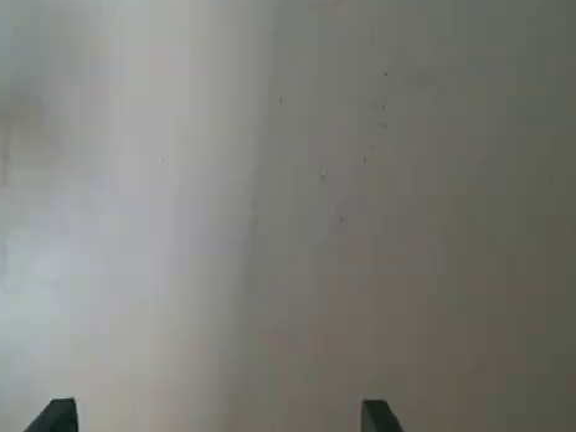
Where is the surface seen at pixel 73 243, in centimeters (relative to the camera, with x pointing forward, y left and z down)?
(58.2, 26.9, 3.5)

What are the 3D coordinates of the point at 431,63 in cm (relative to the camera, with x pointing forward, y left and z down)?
(55.3, -15.8, -16.8)

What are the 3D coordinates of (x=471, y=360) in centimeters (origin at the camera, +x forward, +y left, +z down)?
(60.2, -22.5, 17.9)

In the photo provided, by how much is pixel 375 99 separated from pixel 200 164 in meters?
0.21

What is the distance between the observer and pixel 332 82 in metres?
0.56

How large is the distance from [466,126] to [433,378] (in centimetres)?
30.7

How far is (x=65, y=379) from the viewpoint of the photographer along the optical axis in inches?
23.87

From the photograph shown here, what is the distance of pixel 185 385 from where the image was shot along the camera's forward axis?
0.61m

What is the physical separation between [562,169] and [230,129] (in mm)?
381

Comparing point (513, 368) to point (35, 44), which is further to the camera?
point (513, 368)

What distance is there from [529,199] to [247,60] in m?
0.36

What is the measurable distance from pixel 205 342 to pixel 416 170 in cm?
33.1

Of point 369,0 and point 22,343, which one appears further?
point 22,343

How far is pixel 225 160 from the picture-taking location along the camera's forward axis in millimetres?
568

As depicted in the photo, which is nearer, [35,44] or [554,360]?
[35,44]

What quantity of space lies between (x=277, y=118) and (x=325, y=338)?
27.4cm

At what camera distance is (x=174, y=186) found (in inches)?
22.52

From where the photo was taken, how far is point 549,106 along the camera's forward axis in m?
0.56

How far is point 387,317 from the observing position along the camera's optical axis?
0.59 m

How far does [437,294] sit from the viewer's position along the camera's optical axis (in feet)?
1.94

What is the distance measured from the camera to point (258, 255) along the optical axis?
1.914ft
